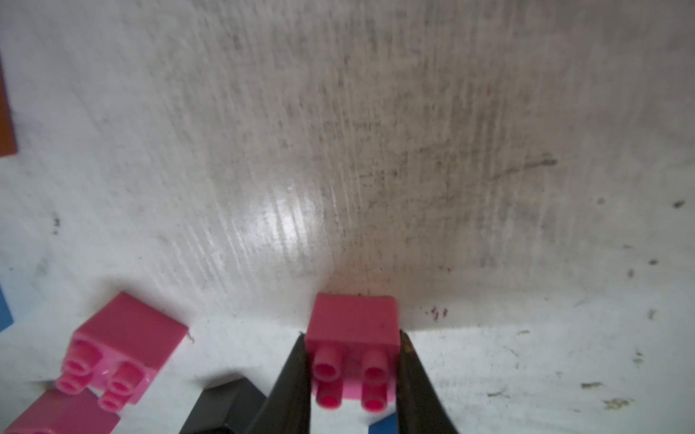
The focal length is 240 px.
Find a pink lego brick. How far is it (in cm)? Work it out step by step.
Position in the image: (353, 336)
Edge pixels: (307, 351), (398, 355)
Apparent span = √((398 − 307)² + (355 − 351)²) = 91 px
True span ≈ 3.1 cm
Depth = focal length × true span / apparent span = 240 × 3.1 / 91 = 8.2 cm
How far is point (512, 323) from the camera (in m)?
0.099
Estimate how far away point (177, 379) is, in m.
0.125
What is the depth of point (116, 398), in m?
0.101
